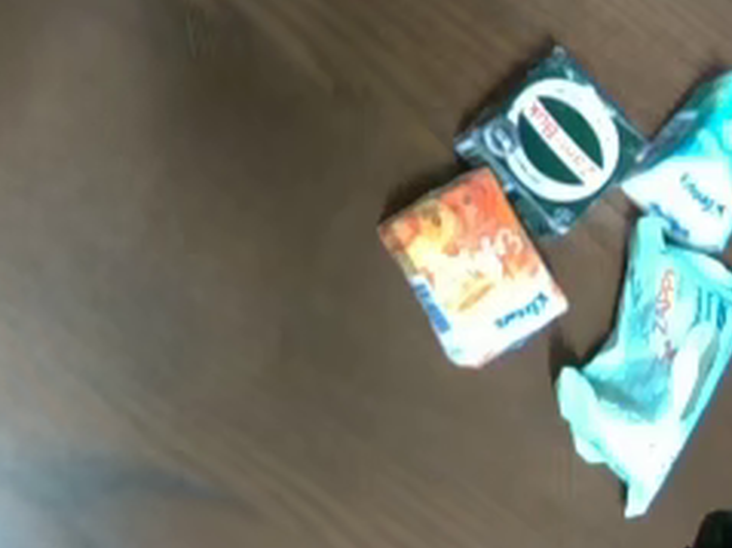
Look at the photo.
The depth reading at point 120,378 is 16.7in.
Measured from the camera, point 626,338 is 19.1in away.
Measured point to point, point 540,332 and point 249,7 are 8.0in apart.
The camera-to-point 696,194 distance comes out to 19.0in.
